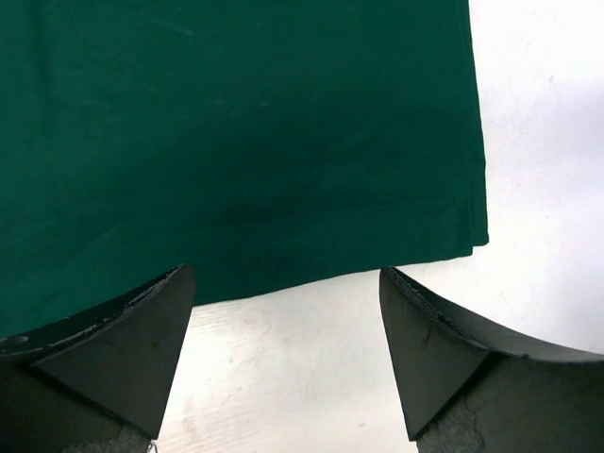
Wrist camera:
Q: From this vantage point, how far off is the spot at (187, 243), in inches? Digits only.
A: 10.9
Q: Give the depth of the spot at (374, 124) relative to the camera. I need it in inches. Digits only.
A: 11.9
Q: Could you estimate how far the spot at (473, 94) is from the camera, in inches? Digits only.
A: 13.0
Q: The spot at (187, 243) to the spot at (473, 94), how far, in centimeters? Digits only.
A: 27.9
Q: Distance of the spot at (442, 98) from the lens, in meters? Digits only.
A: 0.320
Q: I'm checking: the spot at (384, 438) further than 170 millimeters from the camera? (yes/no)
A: Yes
